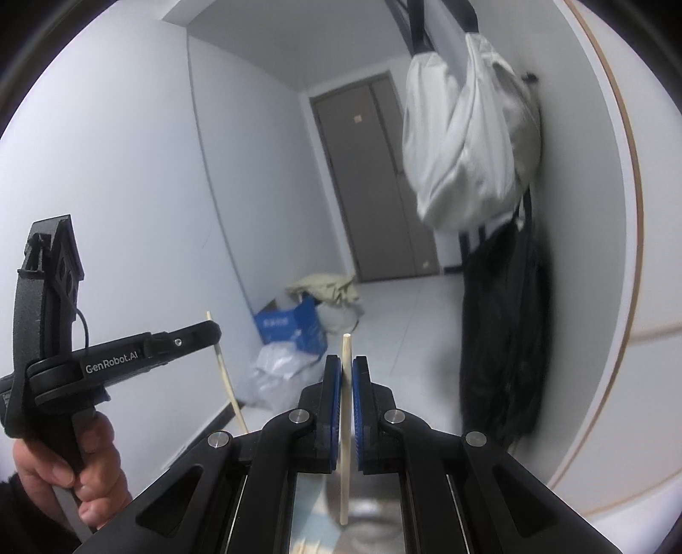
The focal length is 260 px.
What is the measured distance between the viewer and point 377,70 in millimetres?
1738

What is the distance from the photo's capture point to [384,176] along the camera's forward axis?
2170 millimetres

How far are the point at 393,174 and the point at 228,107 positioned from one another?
4.868 feet

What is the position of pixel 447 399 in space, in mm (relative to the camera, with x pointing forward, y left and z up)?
(967, -415, -433)

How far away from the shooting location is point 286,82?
183.3cm

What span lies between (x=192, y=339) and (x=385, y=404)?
150 millimetres

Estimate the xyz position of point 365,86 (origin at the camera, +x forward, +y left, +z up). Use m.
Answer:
(1.845, -0.172, 1.902)

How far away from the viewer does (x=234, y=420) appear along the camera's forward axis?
44.09 inches

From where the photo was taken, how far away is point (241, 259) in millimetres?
1384

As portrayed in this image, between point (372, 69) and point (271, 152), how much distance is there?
1298 millimetres

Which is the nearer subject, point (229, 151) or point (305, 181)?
point (229, 151)

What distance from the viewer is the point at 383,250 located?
8.070 ft

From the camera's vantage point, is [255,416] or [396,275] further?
[396,275]

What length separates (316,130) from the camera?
213.1cm

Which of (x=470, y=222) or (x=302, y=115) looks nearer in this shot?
(x=470, y=222)

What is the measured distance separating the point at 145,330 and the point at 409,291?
1885 mm

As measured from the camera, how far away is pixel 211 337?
18.0 cm

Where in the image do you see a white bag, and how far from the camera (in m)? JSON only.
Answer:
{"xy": [465, 137], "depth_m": 0.217}
